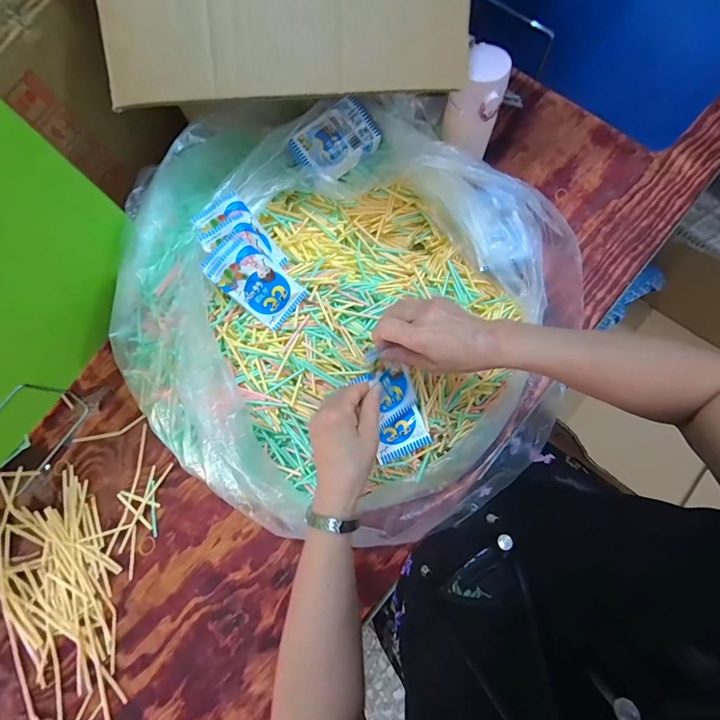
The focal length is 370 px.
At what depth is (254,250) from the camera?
0.451 metres

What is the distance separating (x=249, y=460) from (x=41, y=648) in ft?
1.222

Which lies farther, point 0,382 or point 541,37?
point 0,382

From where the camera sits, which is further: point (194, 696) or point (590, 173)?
point (590, 173)

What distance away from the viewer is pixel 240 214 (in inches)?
17.52

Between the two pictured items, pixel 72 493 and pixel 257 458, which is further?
pixel 72 493

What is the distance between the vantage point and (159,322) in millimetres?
466

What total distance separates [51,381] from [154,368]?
0.479 metres

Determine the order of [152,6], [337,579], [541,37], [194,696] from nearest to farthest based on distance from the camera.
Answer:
[337,579] < [152,6] < [194,696] < [541,37]

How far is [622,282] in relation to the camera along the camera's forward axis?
1.728ft

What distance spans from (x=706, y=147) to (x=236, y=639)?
101.8 centimetres

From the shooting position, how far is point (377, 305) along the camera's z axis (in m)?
0.479

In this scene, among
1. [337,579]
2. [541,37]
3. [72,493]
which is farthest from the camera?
[541,37]

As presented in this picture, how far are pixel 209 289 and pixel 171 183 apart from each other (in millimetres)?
164

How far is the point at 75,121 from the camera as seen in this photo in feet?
1.554

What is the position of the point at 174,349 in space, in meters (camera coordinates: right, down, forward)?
(-0.227, -0.013, 0.455)

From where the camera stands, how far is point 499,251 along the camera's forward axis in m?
0.465

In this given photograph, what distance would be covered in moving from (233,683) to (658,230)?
0.865 metres

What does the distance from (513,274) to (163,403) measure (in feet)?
1.572

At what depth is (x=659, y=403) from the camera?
31.7cm

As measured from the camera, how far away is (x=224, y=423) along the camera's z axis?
0.413 metres

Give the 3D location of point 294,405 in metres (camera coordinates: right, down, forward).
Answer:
(-0.080, 0.055, 0.454)

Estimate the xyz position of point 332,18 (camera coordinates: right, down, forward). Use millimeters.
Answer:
(-28, -352, 371)
